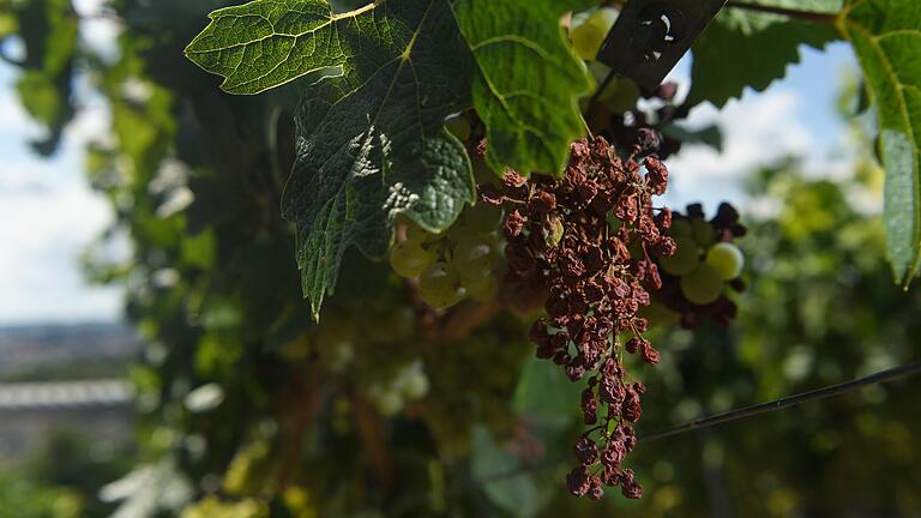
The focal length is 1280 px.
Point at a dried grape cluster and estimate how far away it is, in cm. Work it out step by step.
Pixel: (593, 289)
Edges: (578, 142), (600, 494)
Size in pixels = sqrt((600 - 578)^2 + (494 - 142)^2) = 353 px
Physical size: about 12.8 cm
Depth = focal length * physical size / size in pixels = 1280 * 12.8 / 353 = 46.4 cm
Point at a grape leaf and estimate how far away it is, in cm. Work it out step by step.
Pixel: (750, 52)
Edges: (692, 78), (840, 0)
Size in pixels = sqrt((840 - 692)^2 + (78 - 0)^2) = 167 px
Physical size: about 7.8 cm
Depth = focal length * physical size / size in pixels = 1280 * 7.8 / 167 = 59.8 cm
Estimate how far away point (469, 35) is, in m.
0.451
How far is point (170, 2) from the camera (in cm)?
63.2
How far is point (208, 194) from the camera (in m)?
0.699
